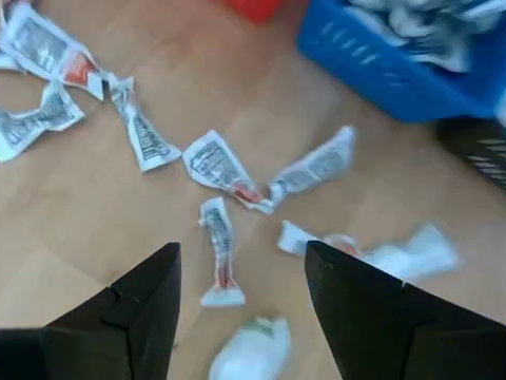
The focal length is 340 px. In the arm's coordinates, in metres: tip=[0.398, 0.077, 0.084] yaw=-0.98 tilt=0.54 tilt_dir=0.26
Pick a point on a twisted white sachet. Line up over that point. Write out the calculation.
Twisted white sachet: pixel (219, 257)
Where the gripper would land: (198, 251)
Gap right in the image ≈ 0.011 m
Gap up in the image ≈ -0.003 m
Image right, in the arm's axes = (cos(yaw), sin(yaw)) = (cos(-0.98), sin(-0.98)) = (0.557, -0.830)
Image up, in the arm's axes = (-sin(yaw), cos(yaw)) = (0.830, 0.557)
Move = gap right × image right + gap up × image up = 0.011 × (0.557, -0.830) + (-0.003) × (0.830, 0.557) = (0.004, -0.011) m
Goal = tip + move = (0.398, 0.077) + (0.004, -0.011) = (0.402, 0.066) m
Distance to move = √(0.004² + (-0.011)²) = 0.012 m
Lined up already (within 0.02 m)? 0.012 < 0.02, so yes
